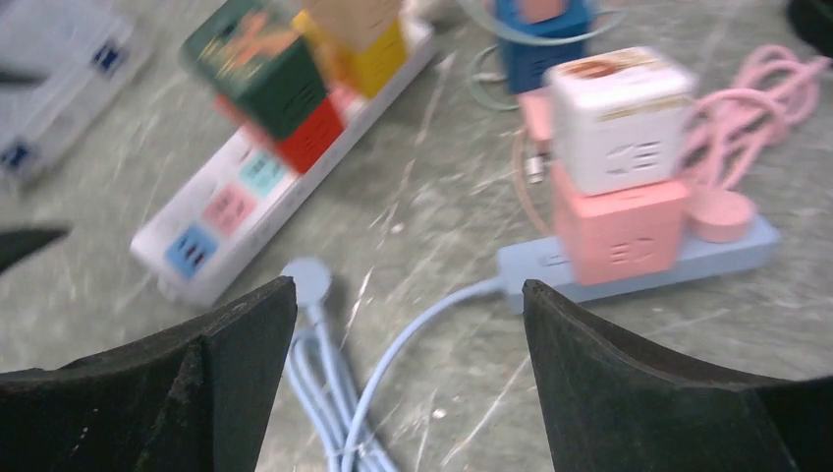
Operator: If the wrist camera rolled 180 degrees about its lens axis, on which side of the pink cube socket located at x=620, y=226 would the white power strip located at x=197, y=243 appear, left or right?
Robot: right
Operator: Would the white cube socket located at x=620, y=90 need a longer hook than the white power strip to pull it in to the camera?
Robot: no
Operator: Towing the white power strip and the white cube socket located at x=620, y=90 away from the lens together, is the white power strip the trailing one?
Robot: no
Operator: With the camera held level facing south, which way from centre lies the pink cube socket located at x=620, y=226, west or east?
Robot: west
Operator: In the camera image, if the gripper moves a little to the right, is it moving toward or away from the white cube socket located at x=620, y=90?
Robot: toward
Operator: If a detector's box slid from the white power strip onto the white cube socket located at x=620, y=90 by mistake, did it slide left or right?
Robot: right
